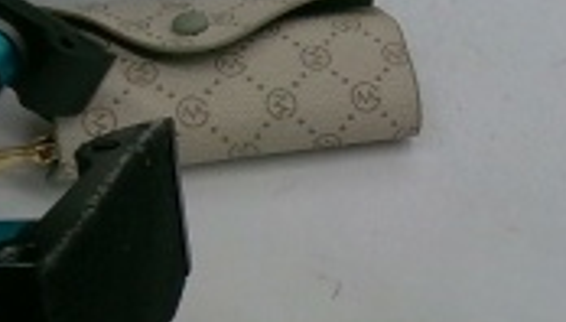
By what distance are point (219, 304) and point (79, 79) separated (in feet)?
0.22

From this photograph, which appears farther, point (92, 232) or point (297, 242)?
point (297, 242)

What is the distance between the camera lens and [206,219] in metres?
0.20

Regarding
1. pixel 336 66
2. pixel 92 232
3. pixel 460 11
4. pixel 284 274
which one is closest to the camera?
pixel 92 232

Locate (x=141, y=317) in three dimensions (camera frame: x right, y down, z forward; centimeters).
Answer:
(-1.8, 2.1, 9.6)

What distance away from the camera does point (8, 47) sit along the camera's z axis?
18.1 centimetres

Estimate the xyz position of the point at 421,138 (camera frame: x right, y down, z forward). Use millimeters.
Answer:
(43, -7, 217)

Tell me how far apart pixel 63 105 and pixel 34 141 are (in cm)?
2.5

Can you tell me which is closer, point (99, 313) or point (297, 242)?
point (99, 313)

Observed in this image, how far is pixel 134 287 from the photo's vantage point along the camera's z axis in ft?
0.31

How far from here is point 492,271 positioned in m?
0.18

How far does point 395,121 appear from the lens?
20.4 centimetres

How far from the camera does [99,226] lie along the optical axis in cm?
8.6

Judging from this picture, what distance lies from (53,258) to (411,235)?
5.02 inches

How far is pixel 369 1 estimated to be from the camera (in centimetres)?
22.6

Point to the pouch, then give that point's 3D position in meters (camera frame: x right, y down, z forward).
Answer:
(245, 86), at (-0.010, -0.020, 0.200)

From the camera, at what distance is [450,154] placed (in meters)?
0.21

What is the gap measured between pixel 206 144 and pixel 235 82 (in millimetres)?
19
